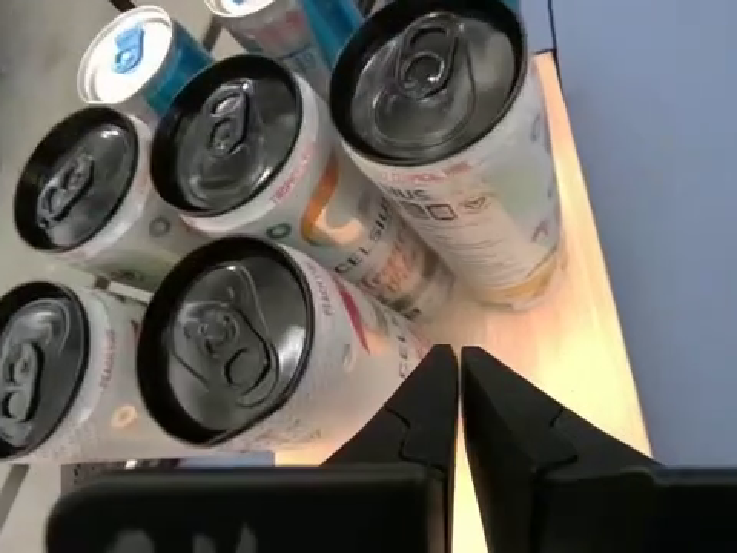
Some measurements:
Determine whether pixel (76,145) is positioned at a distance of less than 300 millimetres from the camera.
yes

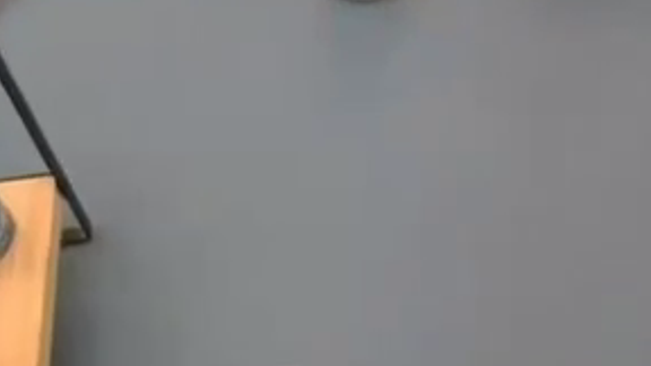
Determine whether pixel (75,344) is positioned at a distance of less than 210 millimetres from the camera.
no

